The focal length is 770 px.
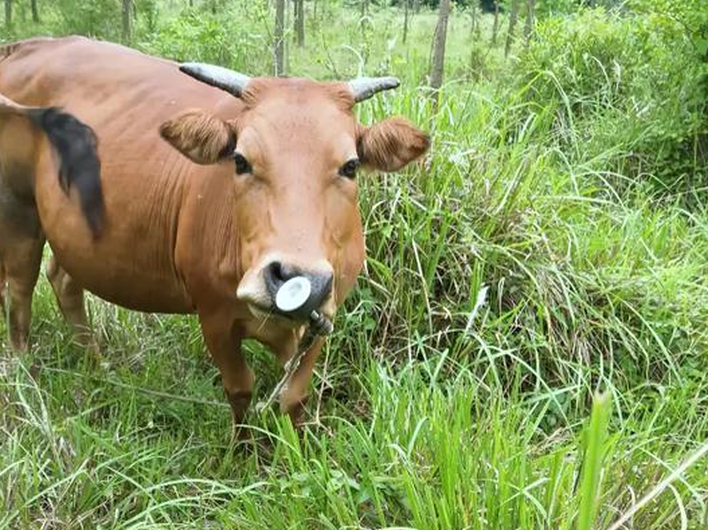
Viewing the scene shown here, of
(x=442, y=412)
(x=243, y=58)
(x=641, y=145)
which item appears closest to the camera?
(x=442, y=412)

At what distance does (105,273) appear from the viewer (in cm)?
307

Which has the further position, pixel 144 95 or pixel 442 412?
pixel 144 95

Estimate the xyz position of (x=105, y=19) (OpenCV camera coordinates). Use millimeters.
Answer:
(-2897, -2864, 9073)

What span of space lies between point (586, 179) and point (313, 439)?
282 centimetres

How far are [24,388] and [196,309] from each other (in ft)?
2.59

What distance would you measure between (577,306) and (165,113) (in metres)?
1.88

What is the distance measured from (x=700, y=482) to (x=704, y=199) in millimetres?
3328

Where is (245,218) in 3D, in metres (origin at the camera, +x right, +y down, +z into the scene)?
(-0.33, -0.14, 2.34)

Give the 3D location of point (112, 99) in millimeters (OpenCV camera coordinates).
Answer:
(-970, -662, 3115)

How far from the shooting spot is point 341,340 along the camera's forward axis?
3.27 m

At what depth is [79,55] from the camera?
3.32 metres

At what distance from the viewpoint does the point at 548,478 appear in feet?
6.61

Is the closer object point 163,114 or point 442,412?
point 442,412

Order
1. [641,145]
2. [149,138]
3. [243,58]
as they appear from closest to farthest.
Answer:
[149,138], [641,145], [243,58]

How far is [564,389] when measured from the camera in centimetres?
277

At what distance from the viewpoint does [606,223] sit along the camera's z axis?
4.01 metres

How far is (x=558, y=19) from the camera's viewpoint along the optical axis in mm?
6276

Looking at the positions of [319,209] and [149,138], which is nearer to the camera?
[319,209]

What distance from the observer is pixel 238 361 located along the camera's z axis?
283cm

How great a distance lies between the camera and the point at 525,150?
13.6ft

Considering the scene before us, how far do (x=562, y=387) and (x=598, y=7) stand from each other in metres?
4.81

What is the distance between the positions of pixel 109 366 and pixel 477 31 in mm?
14134
